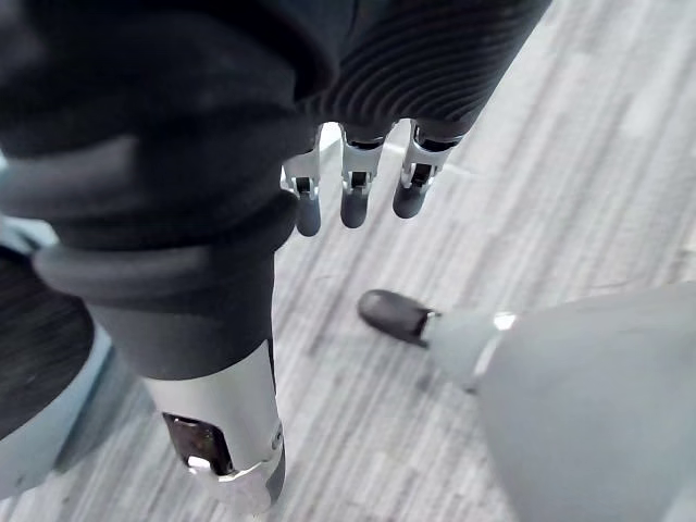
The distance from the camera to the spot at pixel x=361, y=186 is 16.2 cm.
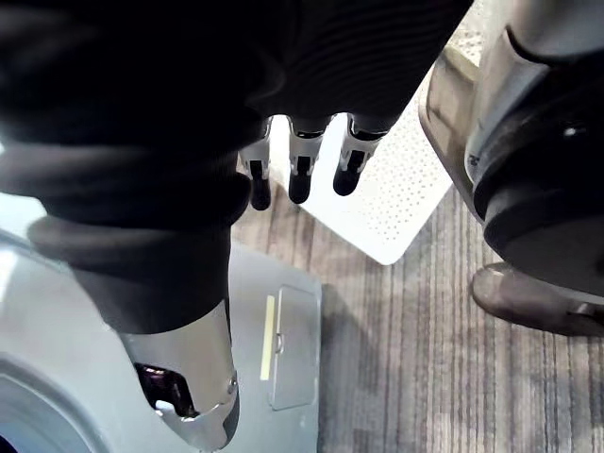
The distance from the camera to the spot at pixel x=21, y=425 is 18.2 cm.
